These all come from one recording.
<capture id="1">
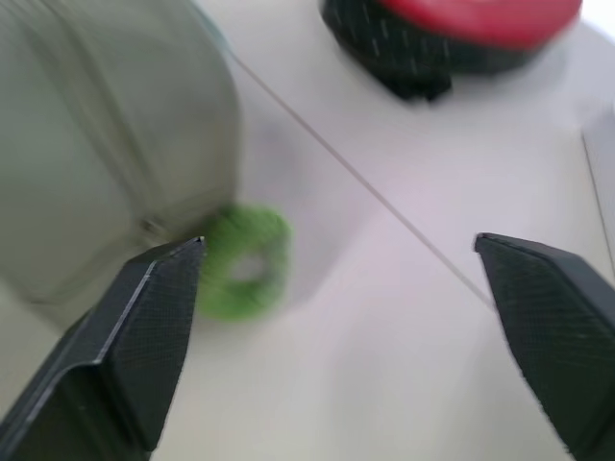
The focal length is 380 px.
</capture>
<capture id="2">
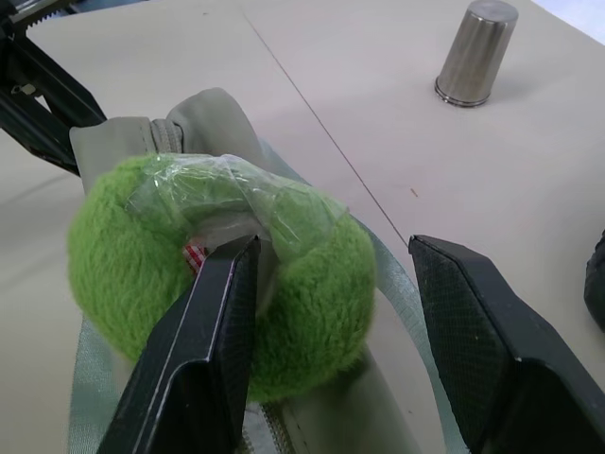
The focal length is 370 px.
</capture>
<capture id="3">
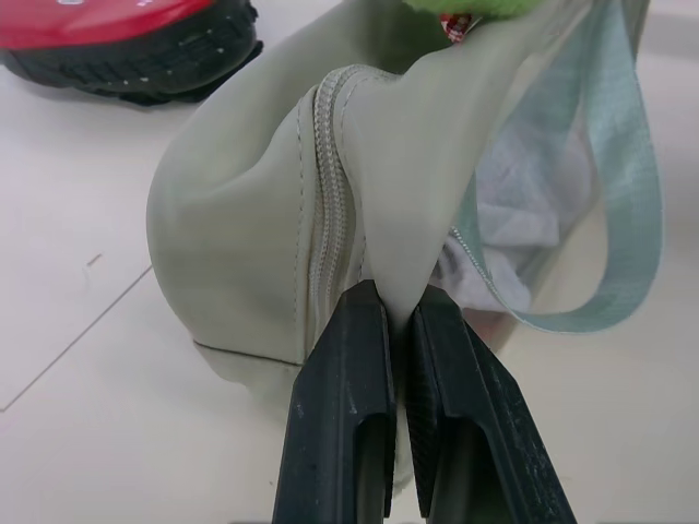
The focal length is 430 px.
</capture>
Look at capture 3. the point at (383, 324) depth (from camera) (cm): 7.3
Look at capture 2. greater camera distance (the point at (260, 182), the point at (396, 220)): point at (396, 220)
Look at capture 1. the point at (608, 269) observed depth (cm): 30.7
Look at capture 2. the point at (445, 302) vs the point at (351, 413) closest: point at (445, 302)
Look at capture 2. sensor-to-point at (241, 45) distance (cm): 46.9
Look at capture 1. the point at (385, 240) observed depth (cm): 27.5
